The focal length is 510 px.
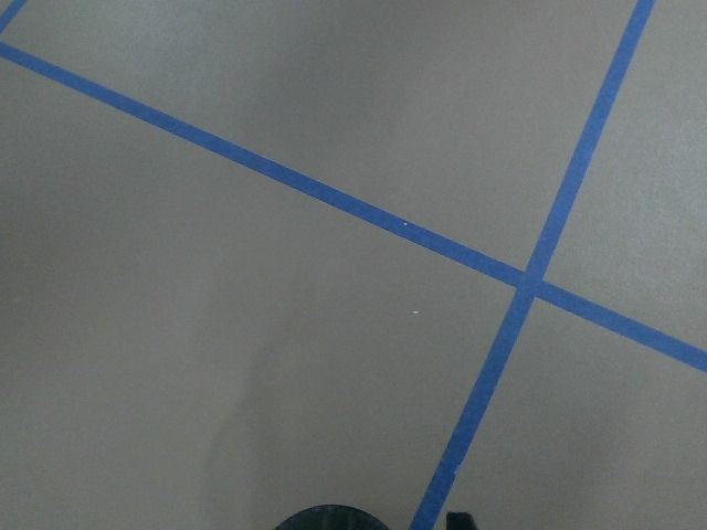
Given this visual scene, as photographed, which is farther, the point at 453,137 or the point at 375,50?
the point at 375,50

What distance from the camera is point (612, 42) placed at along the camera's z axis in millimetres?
313

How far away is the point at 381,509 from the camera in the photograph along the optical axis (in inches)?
9.79

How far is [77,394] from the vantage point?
278 mm

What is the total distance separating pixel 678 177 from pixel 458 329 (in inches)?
5.98

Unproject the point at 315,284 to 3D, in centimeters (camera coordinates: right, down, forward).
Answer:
(-2.1, 1.2, 28.5)

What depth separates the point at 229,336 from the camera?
0.28 meters

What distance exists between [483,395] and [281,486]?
112 mm

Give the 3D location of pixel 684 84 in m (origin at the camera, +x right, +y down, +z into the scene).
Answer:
(0.196, -0.106, 0.300)

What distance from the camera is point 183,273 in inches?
11.55

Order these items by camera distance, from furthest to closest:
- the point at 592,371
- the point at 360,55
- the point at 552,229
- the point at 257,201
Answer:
the point at 360,55 > the point at 257,201 > the point at 552,229 > the point at 592,371

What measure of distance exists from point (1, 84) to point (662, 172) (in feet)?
1.39

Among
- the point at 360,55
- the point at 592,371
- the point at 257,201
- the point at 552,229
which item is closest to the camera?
the point at 592,371

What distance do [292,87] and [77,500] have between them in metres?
0.26

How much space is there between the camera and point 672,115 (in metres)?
0.30

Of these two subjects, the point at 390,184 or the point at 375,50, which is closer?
the point at 390,184

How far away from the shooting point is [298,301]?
0.28m

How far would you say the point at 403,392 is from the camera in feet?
0.86

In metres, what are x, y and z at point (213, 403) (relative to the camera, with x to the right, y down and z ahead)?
(-0.074, 0.075, 0.270)

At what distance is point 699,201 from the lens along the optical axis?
0.916 ft

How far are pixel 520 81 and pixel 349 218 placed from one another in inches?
5.33

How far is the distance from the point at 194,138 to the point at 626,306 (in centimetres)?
26.7
